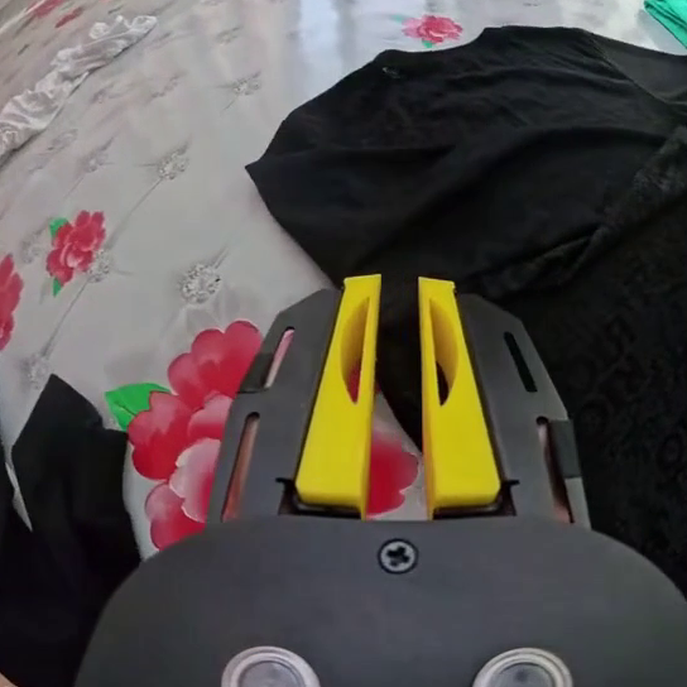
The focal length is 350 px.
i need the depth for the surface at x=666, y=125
About 23.3cm
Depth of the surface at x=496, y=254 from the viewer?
About 22.2cm
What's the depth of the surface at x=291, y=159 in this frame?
About 26.8cm
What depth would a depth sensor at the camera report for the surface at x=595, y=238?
About 22.0cm
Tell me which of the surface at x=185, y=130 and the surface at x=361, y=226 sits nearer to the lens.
The surface at x=361, y=226
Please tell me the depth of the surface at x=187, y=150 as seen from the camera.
About 29.0cm
